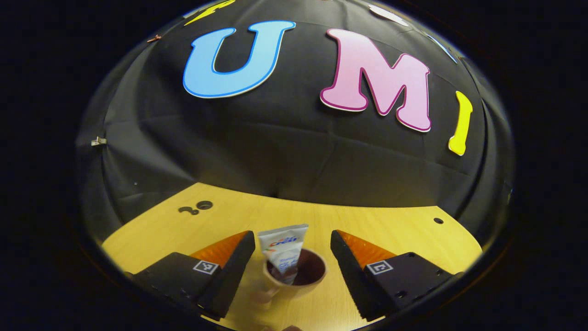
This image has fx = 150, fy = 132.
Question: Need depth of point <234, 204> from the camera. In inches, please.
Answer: about 15.2 inches

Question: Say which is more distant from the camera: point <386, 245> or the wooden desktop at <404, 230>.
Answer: the wooden desktop at <404, 230>

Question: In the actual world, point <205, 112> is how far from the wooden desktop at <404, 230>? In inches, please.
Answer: about 26.6 inches

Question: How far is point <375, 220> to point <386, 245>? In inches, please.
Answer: about 4.4 inches

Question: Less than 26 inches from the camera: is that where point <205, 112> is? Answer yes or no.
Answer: yes

